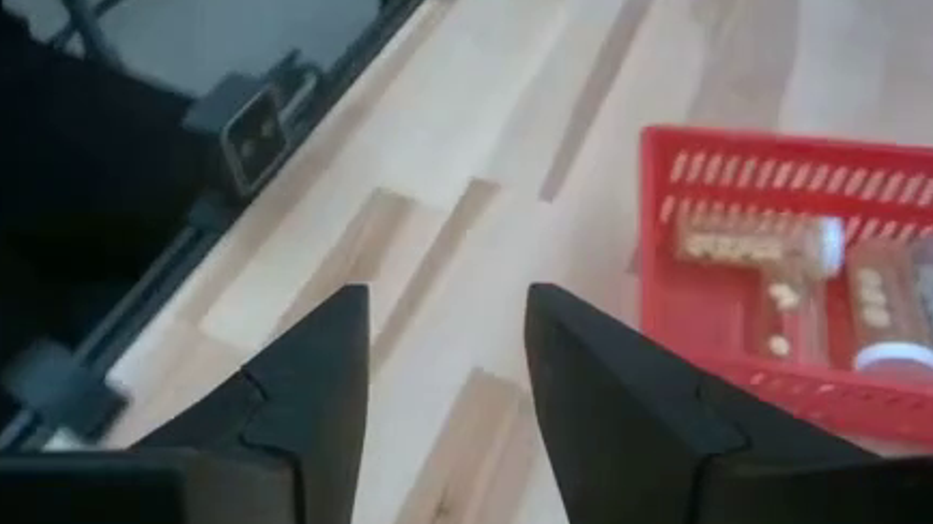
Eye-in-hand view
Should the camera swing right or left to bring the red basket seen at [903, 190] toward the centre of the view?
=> right
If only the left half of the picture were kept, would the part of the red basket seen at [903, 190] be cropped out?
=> yes
